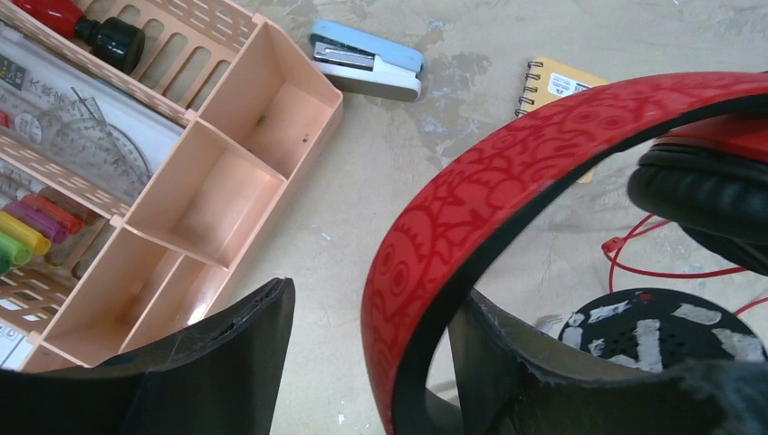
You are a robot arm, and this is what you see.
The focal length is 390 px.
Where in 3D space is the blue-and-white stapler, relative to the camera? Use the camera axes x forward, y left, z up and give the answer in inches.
(13.2, 0.6, 5.2)

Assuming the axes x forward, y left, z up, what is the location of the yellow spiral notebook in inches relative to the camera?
(14.3, -6.1, 5.2)

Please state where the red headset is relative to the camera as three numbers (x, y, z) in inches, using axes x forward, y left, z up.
(4.4, -3.6, 0.5)

